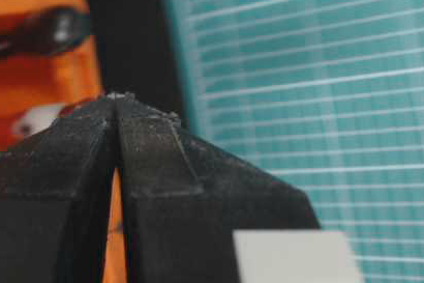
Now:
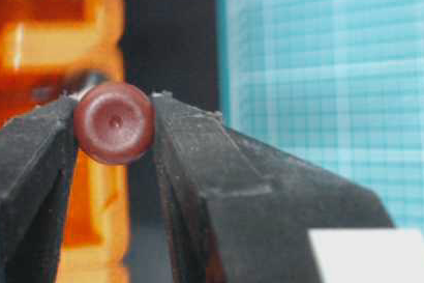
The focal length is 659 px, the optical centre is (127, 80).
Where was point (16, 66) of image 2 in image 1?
out of view
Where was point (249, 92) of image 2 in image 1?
[208, 33]
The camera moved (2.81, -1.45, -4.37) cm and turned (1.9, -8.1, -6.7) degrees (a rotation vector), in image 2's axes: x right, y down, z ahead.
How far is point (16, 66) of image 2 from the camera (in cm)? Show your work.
Same point in image 1: out of view, so can't triangulate
Depth by eye: about 31.6 cm
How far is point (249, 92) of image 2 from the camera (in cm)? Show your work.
Same point in image 1: (208, 33)
Lens distortion: small
Without the rotation = (208, 33) rotated by (-1.9, 8.1, 6.7) degrees = (308, 69)
Parallax in x = 308 - 249 = 59 px
Pixels from centre = 308 - 127 = 181 px
Depth = (focal length * move right - pixels from centre * move ahead) / parallax = (659 * 2.81 - 181 * (-4.37)) / 59 = (1851.79 - (-790.97)) / 59 = 2642.76 / 59 = 44.8 cm
